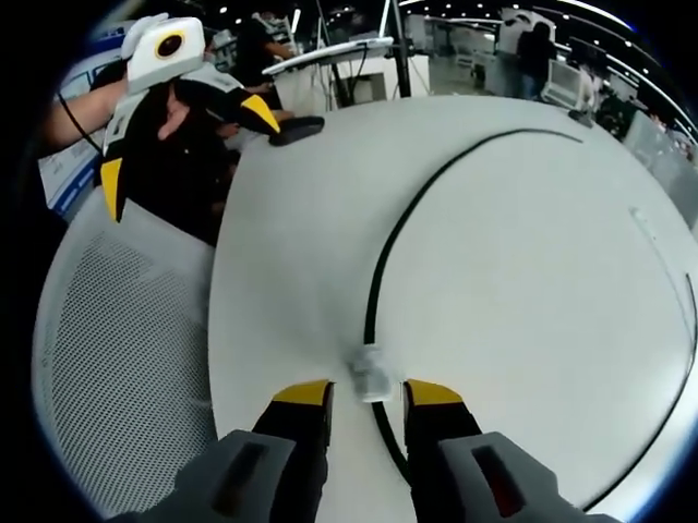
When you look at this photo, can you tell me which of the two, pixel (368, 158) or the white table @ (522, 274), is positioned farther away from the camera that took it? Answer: Pixel (368, 158)
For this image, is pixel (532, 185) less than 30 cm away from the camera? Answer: Yes
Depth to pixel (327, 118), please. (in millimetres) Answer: About 376 mm
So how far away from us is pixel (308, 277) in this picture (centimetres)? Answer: About 17.7 cm
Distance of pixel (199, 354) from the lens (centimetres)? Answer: About 17.0 cm
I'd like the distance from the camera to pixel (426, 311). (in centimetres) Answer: About 14.7 cm
